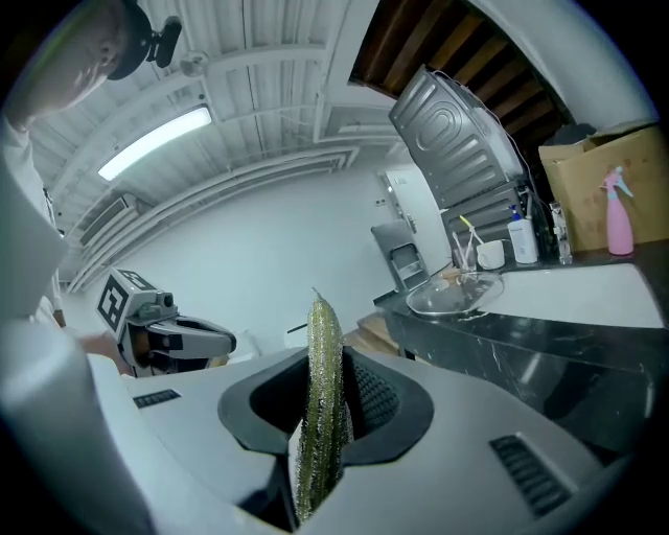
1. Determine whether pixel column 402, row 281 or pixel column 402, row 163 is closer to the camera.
Pixel column 402, row 281 is closer to the camera.
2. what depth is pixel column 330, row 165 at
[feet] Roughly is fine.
I'd estimate 7 feet.
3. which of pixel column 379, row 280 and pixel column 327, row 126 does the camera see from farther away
Probably pixel column 379, row 280.
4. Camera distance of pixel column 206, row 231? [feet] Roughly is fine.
Approximately 6 feet.
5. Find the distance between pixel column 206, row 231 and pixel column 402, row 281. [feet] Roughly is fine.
About 10 feet, straight-line.
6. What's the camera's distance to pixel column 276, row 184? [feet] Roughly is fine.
It's 7 feet away.
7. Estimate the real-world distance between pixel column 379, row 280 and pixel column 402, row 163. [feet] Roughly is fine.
Estimated: 8 feet.
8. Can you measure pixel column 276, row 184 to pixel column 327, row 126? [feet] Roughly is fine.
~4 feet
